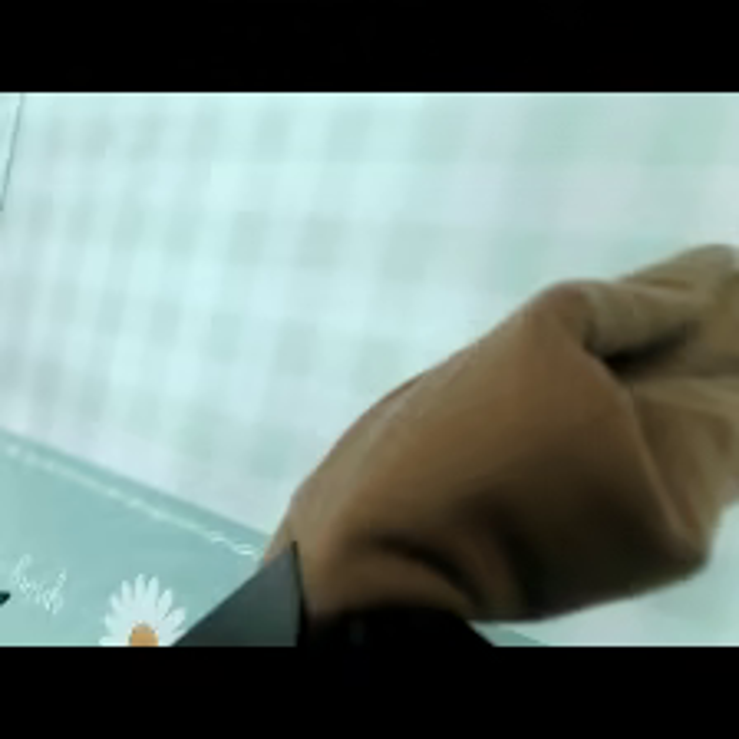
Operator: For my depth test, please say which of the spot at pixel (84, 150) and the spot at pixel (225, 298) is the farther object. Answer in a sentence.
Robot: Of the spot at pixel (84, 150) and the spot at pixel (225, 298), the one with the larger depth is the spot at pixel (84, 150).
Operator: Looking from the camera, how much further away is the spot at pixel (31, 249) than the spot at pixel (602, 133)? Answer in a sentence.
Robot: Relative to the spot at pixel (602, 133), the spot at pixel (31, 249) is further back by 368 mm.
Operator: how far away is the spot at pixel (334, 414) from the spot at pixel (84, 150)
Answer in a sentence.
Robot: Measured in 3D, the distance from the spot at pixel (84, 150) to the spot at pixel (334, 414) is 413 mm.
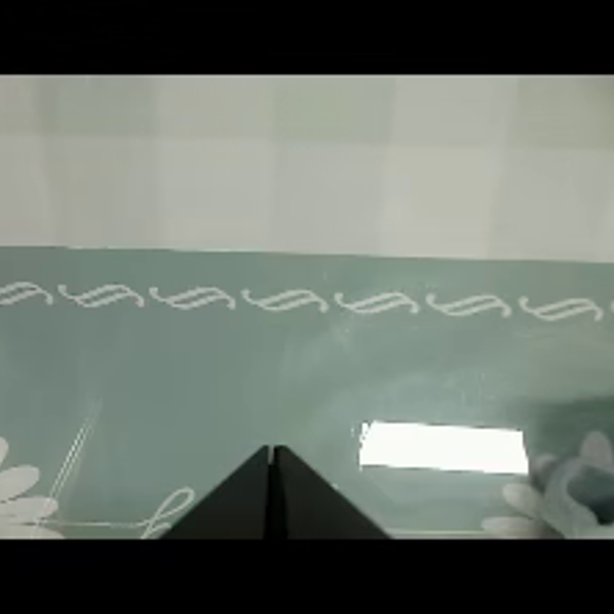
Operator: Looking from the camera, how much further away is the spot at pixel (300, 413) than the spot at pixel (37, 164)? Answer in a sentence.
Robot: Relative to the spot at pixel (37, 164), the spot at pixel (300, 413) is further back by 55 mm.
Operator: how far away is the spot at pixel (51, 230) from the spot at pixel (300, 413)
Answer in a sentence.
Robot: Measured in 3D, the distance from the spot at pixel (300, 413) to the spot at pixel (51, 230) is 129 mm.
